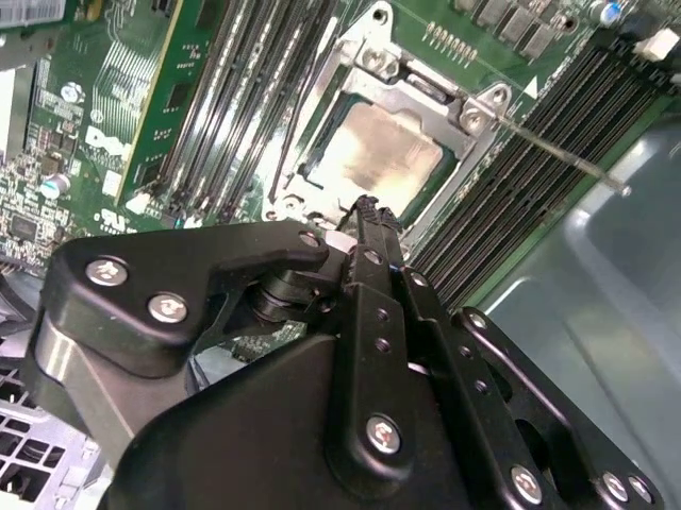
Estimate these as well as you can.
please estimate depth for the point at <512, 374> From the lens, the point at <512, 374> is about 0.103 m away.
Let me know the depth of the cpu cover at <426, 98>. In camera coordinates, the cpu cover at <426, 98> has a depth of 0.162 m.
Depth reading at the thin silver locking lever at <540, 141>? The distance from the camera to the thin silver locking lever at <540, 141> is 0.175 m.
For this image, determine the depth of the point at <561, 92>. Seen from the camera, the point at <561, 92> lies at a depth of 0.164 m.
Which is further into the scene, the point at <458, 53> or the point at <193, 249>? From the camera's viewpoint, the farther of the point at <458, 53> and the point at <193, 249> is the point at <458, 53>.
